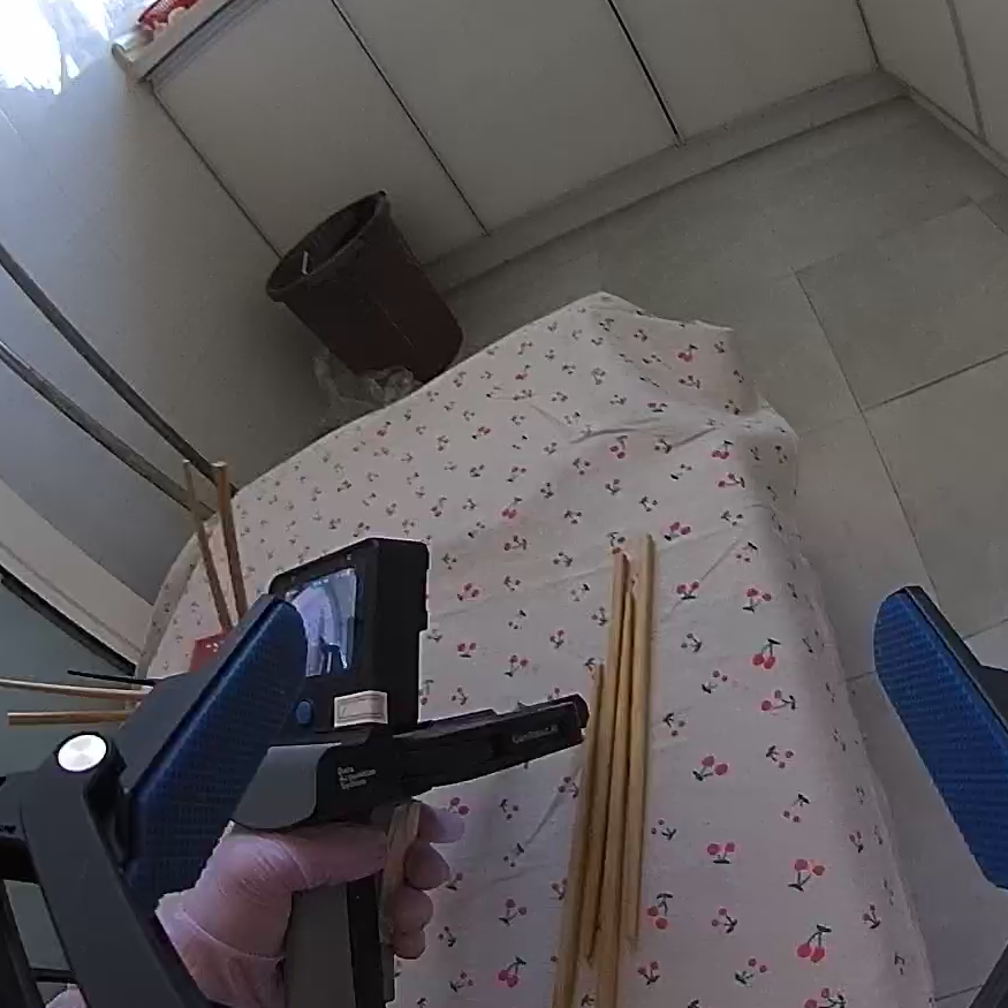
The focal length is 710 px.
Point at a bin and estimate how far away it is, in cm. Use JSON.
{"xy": [351, 279], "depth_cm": 106.4}
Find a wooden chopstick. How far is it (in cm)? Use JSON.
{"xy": [211, 591], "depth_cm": 60.1}
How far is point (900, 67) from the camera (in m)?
1.024
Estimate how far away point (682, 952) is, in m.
0.250
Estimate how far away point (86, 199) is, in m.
0.869
